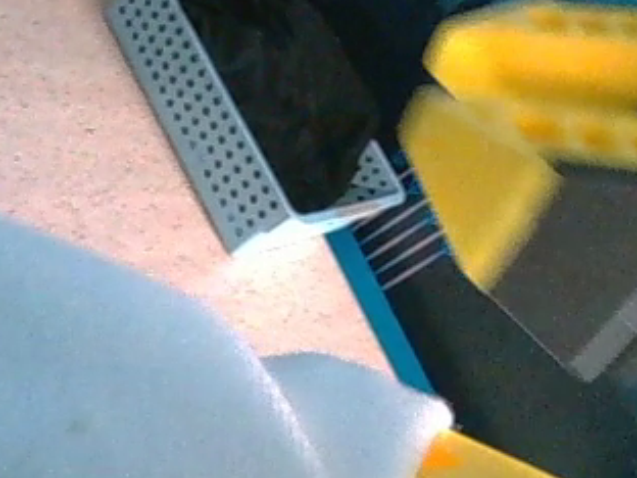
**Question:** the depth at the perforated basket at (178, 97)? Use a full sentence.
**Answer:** Along the camera's viewing axis, the perforated basket at (178, 97) is 703 mm out.

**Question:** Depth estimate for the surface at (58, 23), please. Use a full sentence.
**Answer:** Looking through the camera, the surface at (58, 23) is about 691 mm away.

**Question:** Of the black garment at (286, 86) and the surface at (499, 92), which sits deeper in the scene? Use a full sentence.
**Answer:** Between the black garment at (286, 86) and the surface at (499, 92), the one lying at greater depth is the black garment at (286, 86).

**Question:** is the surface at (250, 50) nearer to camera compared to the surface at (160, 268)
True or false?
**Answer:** False

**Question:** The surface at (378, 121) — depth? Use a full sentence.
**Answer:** Seen from the camera, the surface at (378, 121) lies at a depth of 836 mm.

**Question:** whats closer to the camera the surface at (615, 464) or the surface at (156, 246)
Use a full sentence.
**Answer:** Out of the surface at (615, 464) and the surface at (156, 246), closest to the camera is the surface at (156, 246).

